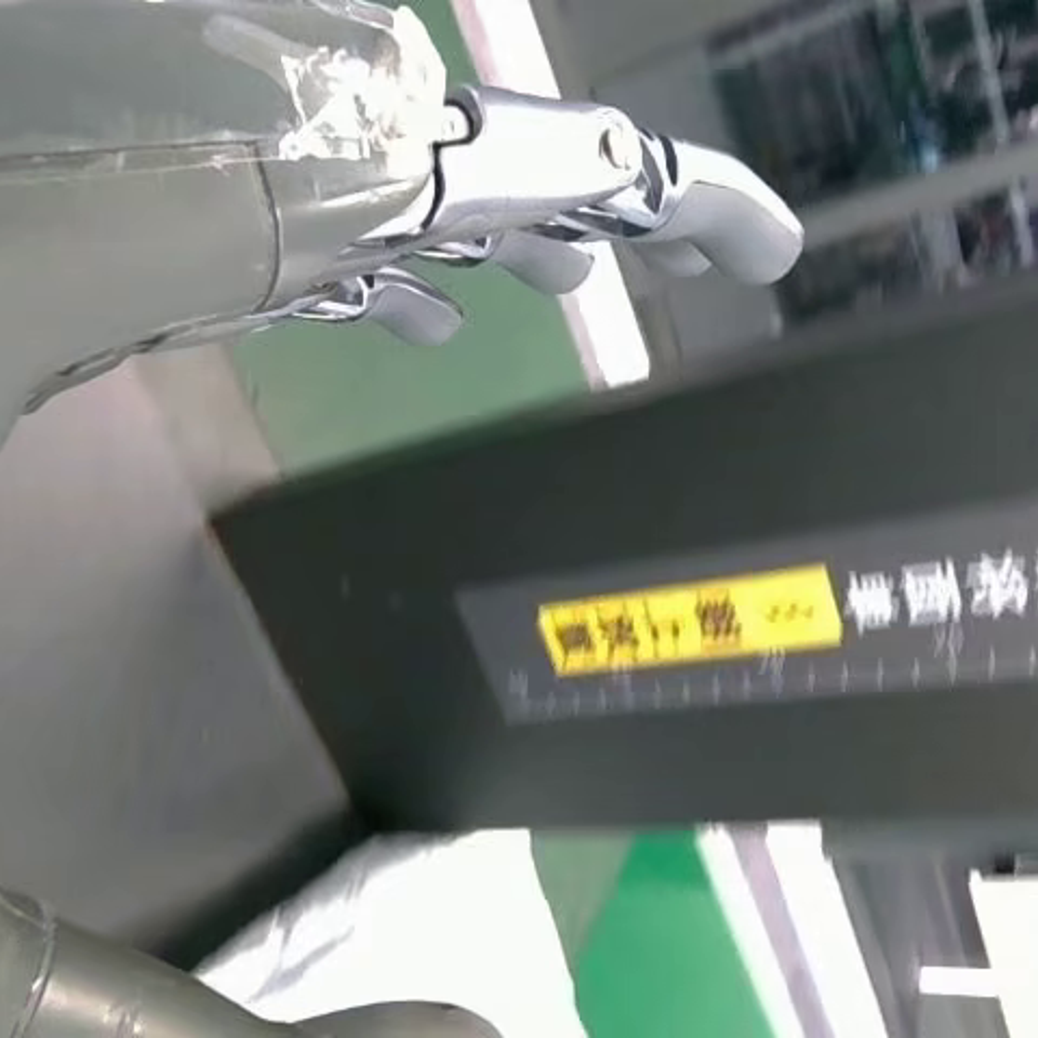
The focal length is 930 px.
1. How big is the yellow label along its longest side?
9.3 cm
